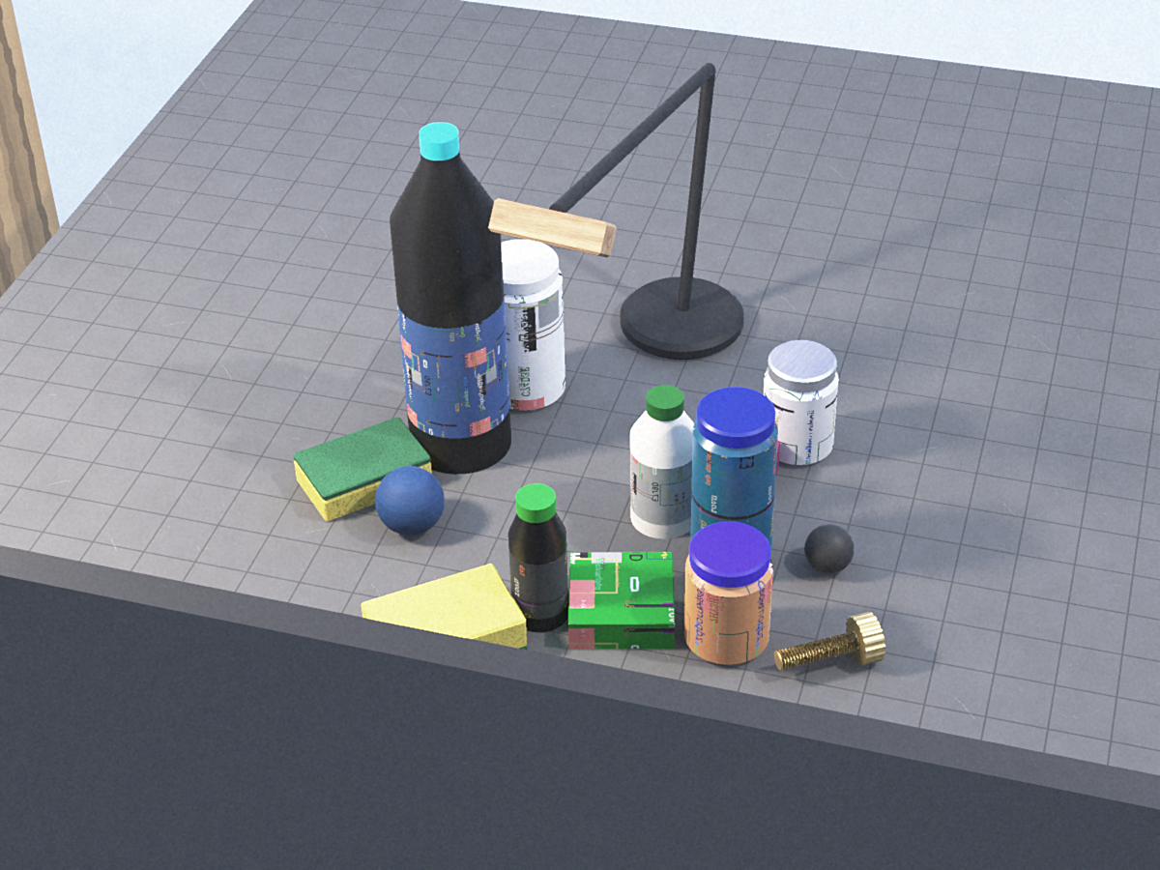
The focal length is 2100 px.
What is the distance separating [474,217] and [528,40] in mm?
768

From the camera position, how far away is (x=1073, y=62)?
3.75 m

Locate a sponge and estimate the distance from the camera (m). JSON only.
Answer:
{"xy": [357, 466], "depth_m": 1.755}

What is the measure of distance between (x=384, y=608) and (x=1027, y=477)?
0.56m

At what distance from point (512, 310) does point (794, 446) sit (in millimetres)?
263

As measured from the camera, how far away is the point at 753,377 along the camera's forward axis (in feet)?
6.18

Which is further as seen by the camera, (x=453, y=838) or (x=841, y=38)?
(x=841, y=38)

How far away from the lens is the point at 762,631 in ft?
5.24

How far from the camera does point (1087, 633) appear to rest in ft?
5.35

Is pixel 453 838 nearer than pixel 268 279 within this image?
Yes

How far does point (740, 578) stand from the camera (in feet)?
5.09

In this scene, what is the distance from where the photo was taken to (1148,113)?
2218 mm

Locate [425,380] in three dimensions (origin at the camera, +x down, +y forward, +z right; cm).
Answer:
(-4.5, 173.3, -12.7)

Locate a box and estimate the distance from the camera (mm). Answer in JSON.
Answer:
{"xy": [621, 600], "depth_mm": 1628}

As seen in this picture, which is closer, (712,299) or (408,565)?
(408,565)

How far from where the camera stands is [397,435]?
1.78 meters

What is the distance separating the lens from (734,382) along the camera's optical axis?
6.169ft

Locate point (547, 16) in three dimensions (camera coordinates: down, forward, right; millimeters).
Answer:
(-478, 2404, -37)

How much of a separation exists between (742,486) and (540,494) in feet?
0.52
